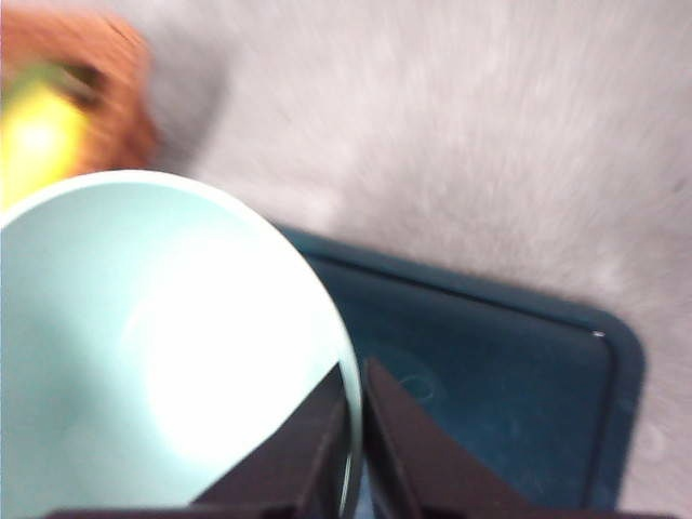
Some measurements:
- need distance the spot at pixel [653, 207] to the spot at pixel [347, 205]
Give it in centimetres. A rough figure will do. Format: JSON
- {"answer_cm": 16}
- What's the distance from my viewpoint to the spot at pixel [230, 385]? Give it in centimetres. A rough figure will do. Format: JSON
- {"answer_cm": 16}
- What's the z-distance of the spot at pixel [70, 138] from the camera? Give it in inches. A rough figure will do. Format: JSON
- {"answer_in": 10}
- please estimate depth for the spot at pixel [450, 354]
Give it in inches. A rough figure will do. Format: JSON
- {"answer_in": 10}
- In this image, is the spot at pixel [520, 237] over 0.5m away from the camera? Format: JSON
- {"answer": false}
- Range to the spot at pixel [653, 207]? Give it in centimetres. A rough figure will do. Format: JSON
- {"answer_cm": 25}
